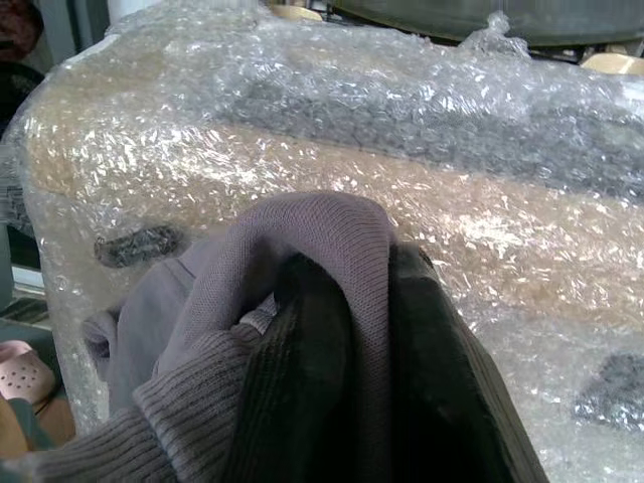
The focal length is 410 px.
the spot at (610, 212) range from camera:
17.5 cm
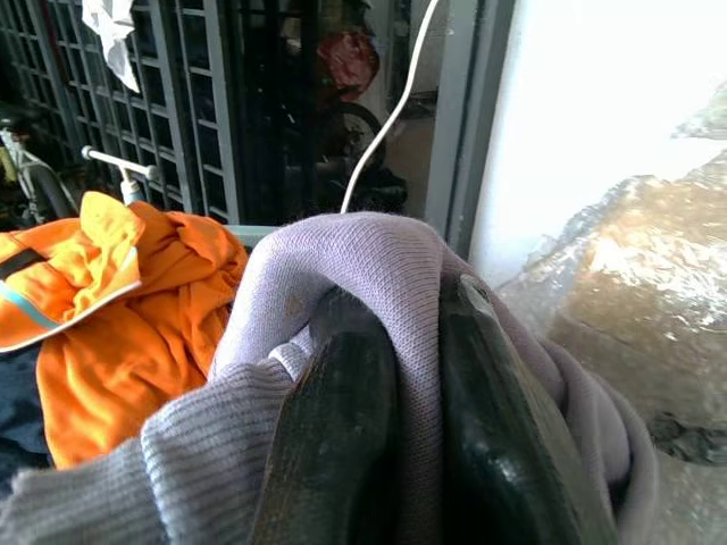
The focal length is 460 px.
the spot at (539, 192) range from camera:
80.0 cm
